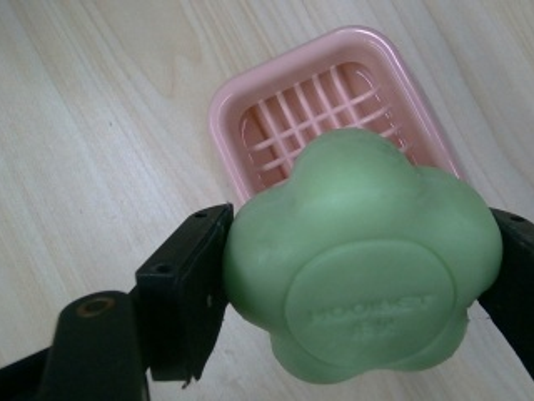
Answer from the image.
Question: need width of the green flower-shaped soap
[A] 0.031 meters
[B] 0.055 meters
[C] 0.017 meters
Answer: B

Question: How far is the green flower-shaped soap at pixel (x=361, y=269) away from the pink slatted soap dish at pixel (x=331, y=104)?
[A] 0.110 meters
[B] 0.210 meters
[C] 0.057 meters
Answer: A

Question: Compute the depth of the pink slatted soap dish in camera coordinates.
[A] 0.064 meters
[B] 0.162 meters
[C] 0.040 meters
[D] 0.102 meters
Answer: B

